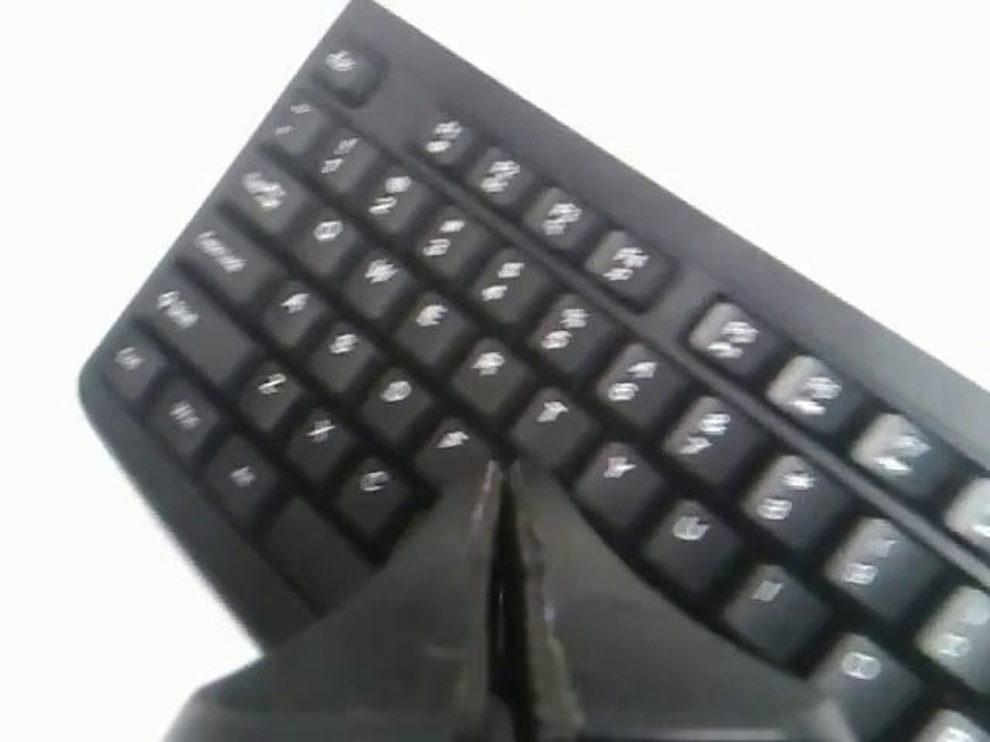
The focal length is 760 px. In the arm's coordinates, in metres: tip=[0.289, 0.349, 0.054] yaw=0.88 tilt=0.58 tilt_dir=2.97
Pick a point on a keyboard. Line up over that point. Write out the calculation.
Keyboard: at (421, 286)
Going straight down, the gripper lands at: (564, 524)
Offset right in the picture ≈ -0.036 m
Offset up in the picture ≈ 0.055 m
Picture right, in the arm's axes = (cos(yaw), sin(yaw)) = (cos(0.88), sin(0.88)) = (0.637, 0.771)
Picture up, in the arm's axes = (-sin(yaw), cos(yaw)) = (-0.771, 0.637)
Move = offset right * picture right + offset up * picture up = -0.036 * (0.637, 0.771) + 0.055 * (-0.771, 0.637) = (-0.065, 0.007) m
Target = tip + move = (0.289, 0.349) + (-0.065, 0.007) = (0.224, 0.356) m
Length of the move = sqrt((-0.065)^2 + 0.007^2) = 0.065 m
Lined up before the move (within 0.02 m)? 0.065 >= 0.02, so no
